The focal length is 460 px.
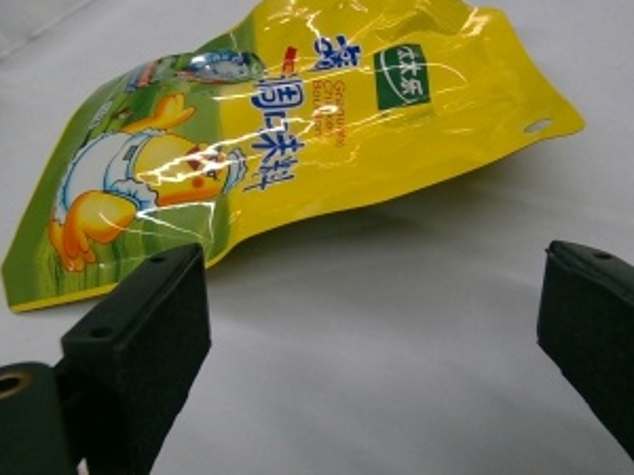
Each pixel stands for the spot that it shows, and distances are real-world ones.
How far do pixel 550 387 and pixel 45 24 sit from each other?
1.349 feet

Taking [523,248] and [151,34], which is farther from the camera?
[151,34]

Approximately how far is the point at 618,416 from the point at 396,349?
6.7 cm

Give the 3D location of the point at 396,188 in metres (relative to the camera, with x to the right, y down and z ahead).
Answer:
(0.026, -0.016, 0.147)

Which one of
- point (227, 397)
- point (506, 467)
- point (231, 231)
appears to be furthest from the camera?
point (231, 231)

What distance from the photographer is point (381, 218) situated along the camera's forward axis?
167 mm

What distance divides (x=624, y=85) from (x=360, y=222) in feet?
0.409

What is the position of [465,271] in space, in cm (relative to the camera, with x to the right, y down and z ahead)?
(4.8, 1.1, 14.5)

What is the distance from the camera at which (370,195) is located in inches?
5.83

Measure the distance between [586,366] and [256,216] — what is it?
0.113m

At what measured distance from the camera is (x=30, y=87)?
0.991 feet

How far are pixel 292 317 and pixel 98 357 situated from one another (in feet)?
0.292

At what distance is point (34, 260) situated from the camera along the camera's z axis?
18.5 cm

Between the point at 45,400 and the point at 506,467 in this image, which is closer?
the point at 45,400

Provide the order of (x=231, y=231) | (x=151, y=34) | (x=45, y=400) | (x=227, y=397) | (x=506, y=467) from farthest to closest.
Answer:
(x=151, y=34) → (x=231, y=231) → (x=227, y=397) → (x=506, y=467) → (x=45, y=400)

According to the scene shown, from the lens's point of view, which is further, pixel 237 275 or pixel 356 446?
pixel 237 275

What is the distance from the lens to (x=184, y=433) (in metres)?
0.133

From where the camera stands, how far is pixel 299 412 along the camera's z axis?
12.9cm

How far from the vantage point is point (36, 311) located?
176 mm

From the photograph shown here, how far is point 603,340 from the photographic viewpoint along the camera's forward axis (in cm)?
7.5

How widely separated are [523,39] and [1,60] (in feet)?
1.162

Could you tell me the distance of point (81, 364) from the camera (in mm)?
64

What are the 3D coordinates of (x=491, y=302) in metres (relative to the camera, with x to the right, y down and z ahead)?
(0.053, 0.020, 0.136)
